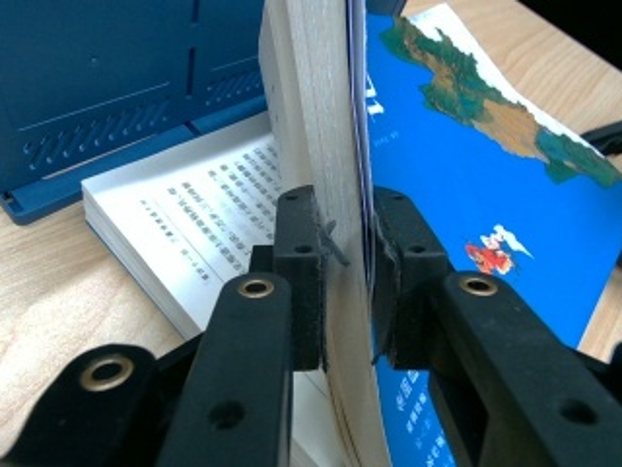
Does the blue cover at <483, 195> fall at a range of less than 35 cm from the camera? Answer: Yes.
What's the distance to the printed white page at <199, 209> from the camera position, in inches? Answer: I'd say 6.4 in.
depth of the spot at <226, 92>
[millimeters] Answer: The spot at <226, 92> sits about 209 mm away.
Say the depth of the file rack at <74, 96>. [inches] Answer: About 5.9 in.
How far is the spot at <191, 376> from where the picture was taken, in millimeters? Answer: Around 57 mm.
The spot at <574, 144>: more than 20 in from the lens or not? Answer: No.
